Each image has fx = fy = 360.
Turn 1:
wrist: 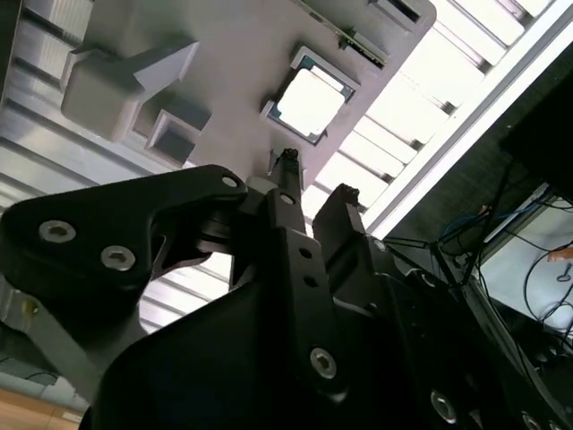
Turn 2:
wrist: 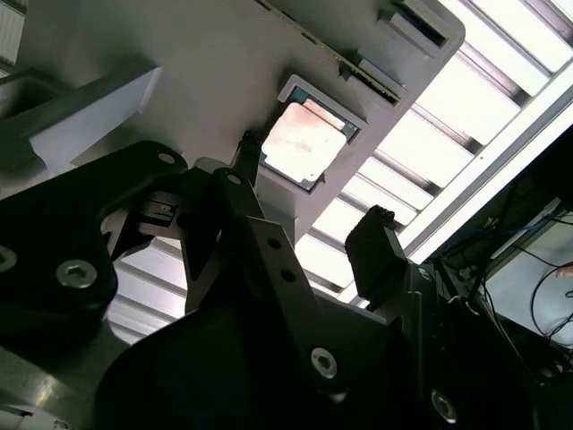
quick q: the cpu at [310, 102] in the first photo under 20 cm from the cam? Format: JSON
{"answer": false}
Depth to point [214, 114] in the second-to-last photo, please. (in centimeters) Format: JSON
{"answer_cm": 30.1}
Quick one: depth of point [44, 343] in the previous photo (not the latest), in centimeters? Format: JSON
{"answer_cm": 6.6}
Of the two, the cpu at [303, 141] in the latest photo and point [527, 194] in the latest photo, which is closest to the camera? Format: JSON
{"answer": "cpu at [303, 141] in the latest photo"}
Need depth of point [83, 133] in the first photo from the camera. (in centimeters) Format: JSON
{"answer_cm": 31.9}
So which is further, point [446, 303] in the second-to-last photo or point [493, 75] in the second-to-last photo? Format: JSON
{"answer": "point [493, 75] in the second-to-last photo"}
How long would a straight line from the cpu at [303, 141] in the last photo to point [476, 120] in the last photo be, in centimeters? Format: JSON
{"answer_cm": 11.8}
